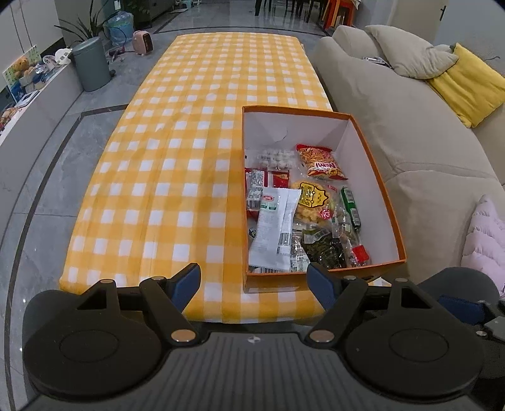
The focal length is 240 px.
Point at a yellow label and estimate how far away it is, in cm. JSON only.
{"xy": [312, 197], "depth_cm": 39.4}
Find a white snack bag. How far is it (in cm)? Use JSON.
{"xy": [269, 251], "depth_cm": 32.4}
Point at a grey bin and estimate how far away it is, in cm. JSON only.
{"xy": [92, 66], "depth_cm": 115.6}
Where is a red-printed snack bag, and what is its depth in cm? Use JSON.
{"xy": [319, 163], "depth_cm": 41.9}
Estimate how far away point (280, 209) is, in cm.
36.2
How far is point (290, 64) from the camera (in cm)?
72.0
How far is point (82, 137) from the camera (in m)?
1.059
